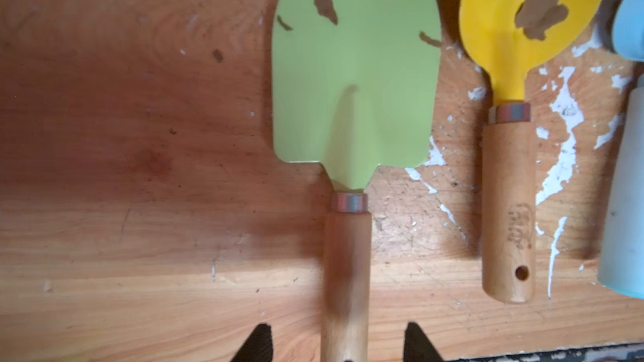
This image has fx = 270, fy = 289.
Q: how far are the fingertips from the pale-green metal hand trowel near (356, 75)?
Roughly 103 mm
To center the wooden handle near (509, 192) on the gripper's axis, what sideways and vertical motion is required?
Right by 82 mm, up by 28 mm
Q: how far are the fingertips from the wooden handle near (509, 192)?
Roughly 99 mm
